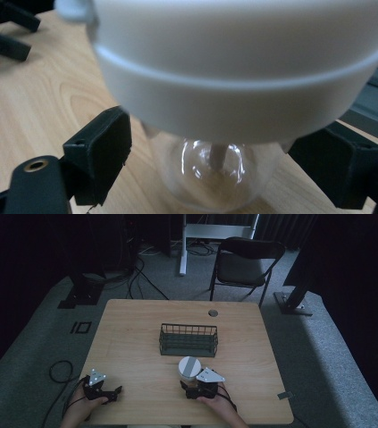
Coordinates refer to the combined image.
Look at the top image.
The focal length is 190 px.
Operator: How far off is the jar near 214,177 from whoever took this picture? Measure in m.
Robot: approx. 0.105 m
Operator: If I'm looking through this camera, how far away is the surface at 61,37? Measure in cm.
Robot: approx. 28.9 cm
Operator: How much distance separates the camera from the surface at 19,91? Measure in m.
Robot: approx. 0.199 m
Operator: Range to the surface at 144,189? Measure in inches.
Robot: approx. 4.8 in
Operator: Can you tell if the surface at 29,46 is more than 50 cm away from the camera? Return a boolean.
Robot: false
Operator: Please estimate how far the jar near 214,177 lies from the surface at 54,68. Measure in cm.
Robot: approx. 23.0 cm
